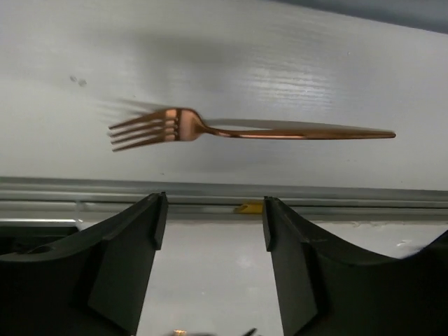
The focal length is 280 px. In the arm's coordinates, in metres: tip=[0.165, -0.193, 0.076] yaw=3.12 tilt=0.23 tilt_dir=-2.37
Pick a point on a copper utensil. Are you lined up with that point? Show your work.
Copper utensil: pixel (180, 124)
Where the gripper would land: (201, 133)
Offset right in the picture ≈ -0.014 m
Offset up in the picture ≈ 0.009 m
Picture right, in the arm's axes = (cos(yaw), sin(yaw)) = (cos(3.12), sin(3.12)) = (-1.000, 0.022)
Picture up, in the arm's axes = (-sin(yaw), cos(yaw)) = (-0.022, -1.000)
Move = offset right · picture right + offset up · picture up = -0.014 · (-1.000, 0.022) + 0.009 · (-0.022, -1.000) = (0.014, -0.009) m
Goal = tip + move = (0.165, -0.193) + (0.014, -0.009) = (0.179, -0.202) m
Length of the move = √(0.014² + (-0.009)²) = 0.017 m
Lined up (within 0.02 m)? 0.017 < 0.02, so yes
